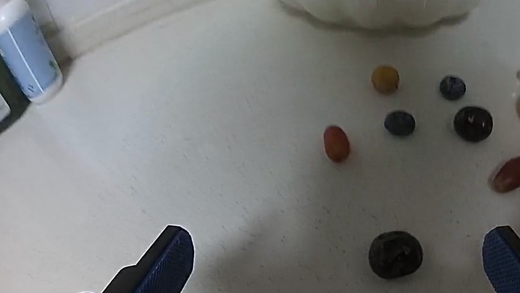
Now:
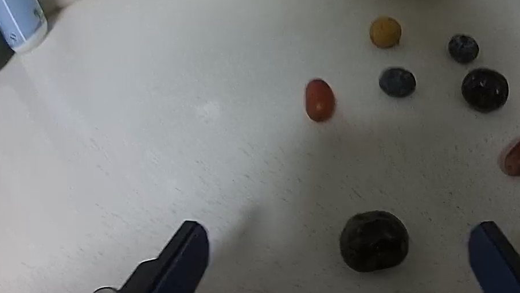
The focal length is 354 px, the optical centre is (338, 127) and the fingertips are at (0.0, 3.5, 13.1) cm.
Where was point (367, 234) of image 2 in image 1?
[389, 250]
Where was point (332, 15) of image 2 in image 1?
[335, 64]
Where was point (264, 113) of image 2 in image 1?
[286, 155]
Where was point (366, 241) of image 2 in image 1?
[388, 255]
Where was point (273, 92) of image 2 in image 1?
[292, 137]
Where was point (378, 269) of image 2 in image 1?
[400, 276]
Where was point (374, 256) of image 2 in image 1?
[396, 266]
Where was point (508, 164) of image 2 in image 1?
[496, 184]
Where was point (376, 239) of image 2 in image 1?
[396, 252]
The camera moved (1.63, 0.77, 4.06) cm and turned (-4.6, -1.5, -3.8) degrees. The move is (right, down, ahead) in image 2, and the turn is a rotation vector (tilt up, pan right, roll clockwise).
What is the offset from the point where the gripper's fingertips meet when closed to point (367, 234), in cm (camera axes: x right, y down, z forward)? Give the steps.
In image 1: (389, 250)
Lens distortion: too large to triangulate
Depth: about 14.0 cm
Right of the camera: about 1.2 cm
Down from the camera: about 4.4 cm
From the fingertips = (right, down, depth) - fingertips = (1.2, 4.4, 14.0) - (0.0, 3.5, 13.1) = (1.2, 0.9, 0.9) cm
If I closed now, would that point be between the fingertips? maybe
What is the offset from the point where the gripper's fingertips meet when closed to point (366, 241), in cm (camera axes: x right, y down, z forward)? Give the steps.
In image 1: (388, 255)
Lens distortion: too large to triangulate
Depth: about 13.9 cm
Right of the camera = (x - centre x) * depth / focal length = (366 - 338) * 13.9 / 354 = 1.1 cm
Down from the camera = (y - centre y) * depth / focal length = (241 - 127) * 13.9 / 354 = 4.5 cm
From the fingertips = (right, down, depth) - fingertips = (1.1, 4.5, 13.9) - (0.0, 3.5, 13.1) = (1.1, 1.0, 0.8) cm
If I closed now, would that point be between the fingertips? maybe
